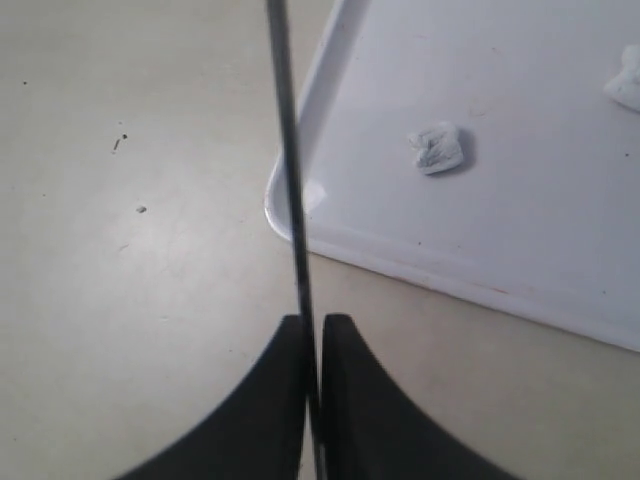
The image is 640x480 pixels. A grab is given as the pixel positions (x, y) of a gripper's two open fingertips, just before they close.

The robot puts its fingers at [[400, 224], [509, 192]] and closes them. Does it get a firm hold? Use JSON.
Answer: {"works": false, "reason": "misses"}

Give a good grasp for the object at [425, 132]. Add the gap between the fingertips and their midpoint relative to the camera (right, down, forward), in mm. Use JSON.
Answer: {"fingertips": [[393, 162], [481, 135]], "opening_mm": 46, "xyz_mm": [61, -36, 257]}

